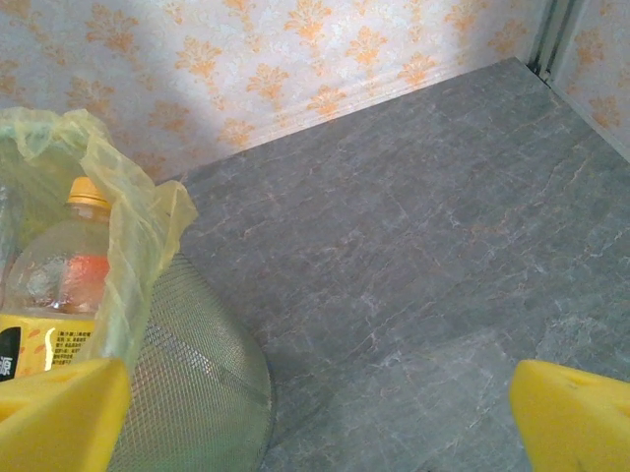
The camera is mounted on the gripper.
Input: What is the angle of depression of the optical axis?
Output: 56°.
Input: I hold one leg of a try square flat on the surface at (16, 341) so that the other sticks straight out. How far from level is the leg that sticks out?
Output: 69°.
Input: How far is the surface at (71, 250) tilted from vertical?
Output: 69°.
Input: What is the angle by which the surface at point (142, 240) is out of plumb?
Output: 28°.
